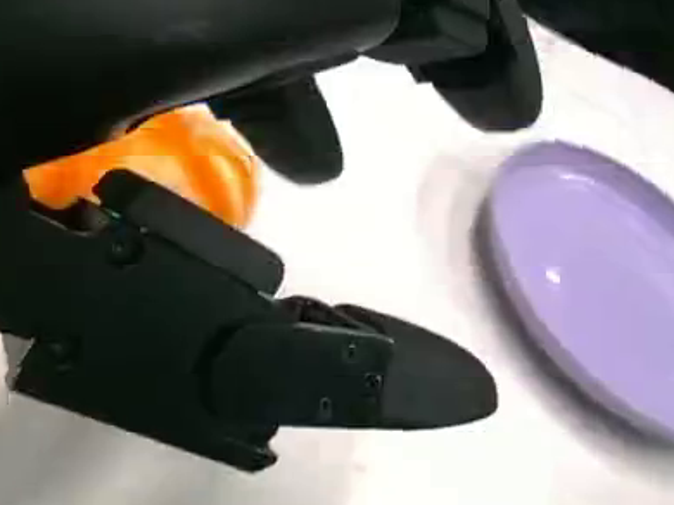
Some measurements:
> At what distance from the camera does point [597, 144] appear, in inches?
Approximately 19.7 inches.
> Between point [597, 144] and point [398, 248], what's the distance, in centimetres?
About 25.0 centimetres, straight-line.
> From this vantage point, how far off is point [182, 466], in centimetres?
Maybe 22.9 centimetres.
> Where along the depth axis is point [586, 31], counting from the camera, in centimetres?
The depth is 81.4 centimetres.
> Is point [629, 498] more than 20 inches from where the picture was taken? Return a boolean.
False
